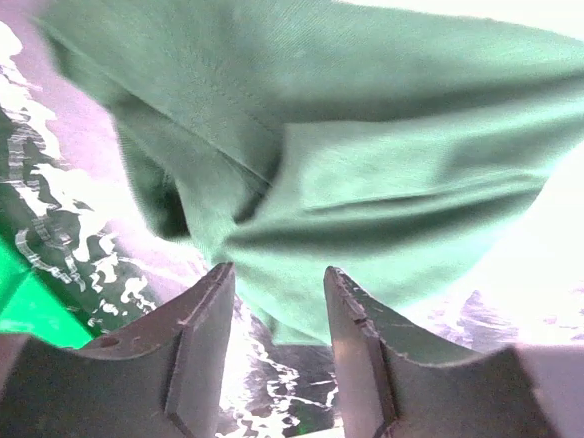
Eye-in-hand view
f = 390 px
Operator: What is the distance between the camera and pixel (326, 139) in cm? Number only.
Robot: 16.1
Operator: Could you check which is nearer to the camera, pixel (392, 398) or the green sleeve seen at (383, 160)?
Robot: pixel (392, 398)
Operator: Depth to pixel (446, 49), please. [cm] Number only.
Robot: 15.2
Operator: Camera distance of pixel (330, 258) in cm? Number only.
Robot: 20.4
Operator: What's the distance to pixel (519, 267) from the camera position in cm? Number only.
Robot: 25.3
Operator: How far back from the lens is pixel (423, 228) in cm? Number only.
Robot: 20.1
